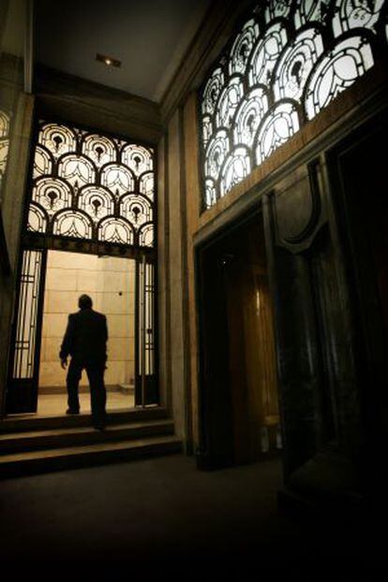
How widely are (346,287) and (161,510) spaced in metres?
2.12

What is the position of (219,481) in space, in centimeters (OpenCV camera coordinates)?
(25, 182, 313)

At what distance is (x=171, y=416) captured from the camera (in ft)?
15.7

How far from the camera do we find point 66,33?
15.3 ft

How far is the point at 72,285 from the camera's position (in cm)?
848

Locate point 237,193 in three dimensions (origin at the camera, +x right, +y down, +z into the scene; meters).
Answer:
(0.46, -1.04, 3.47)

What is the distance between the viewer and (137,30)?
4664mm

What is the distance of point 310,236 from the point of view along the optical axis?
8.07ft

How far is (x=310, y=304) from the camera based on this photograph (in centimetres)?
244

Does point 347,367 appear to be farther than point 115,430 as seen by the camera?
No

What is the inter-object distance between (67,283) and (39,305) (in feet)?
13.0

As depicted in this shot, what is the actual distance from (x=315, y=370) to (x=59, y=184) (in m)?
4.63

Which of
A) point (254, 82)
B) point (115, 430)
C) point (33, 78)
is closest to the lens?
point (254, 82)

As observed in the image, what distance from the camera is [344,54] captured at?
2539mm

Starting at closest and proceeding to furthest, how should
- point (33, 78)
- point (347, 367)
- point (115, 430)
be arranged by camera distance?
1. point (347, 367)
2. point (115, 430)
3. point (33, 78)

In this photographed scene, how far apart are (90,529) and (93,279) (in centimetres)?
711

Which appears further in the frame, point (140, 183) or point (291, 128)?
point (140, 183)

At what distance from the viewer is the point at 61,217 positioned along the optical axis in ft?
16.5

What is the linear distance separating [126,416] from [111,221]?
3.04 meters

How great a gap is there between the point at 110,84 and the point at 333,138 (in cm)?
466

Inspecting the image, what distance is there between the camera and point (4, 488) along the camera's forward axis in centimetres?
304

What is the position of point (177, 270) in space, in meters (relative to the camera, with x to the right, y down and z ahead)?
(-0.24, -0.30, 4.89)
